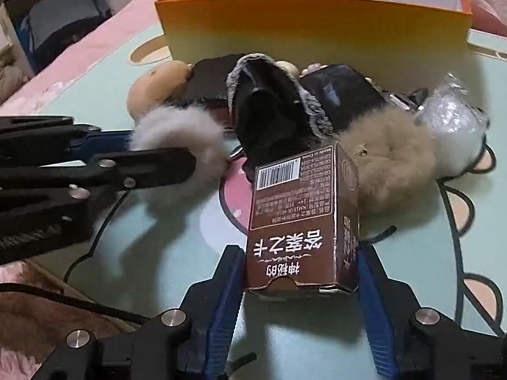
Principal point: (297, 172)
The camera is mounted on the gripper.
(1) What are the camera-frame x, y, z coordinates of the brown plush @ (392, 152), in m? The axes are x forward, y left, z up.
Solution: (0.138, -0.042, 0.007)
